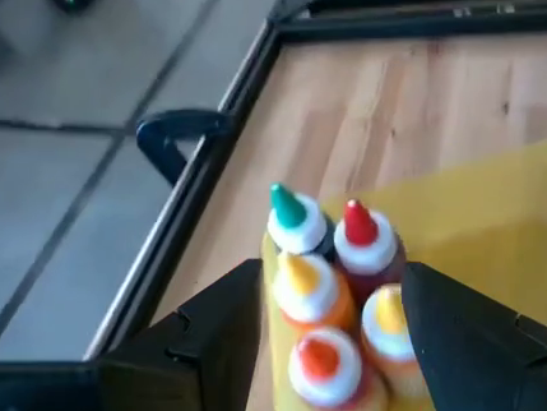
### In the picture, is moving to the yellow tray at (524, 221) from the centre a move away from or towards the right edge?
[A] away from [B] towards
[B] towards

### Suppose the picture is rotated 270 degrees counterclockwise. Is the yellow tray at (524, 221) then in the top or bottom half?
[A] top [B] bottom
[B] bottom

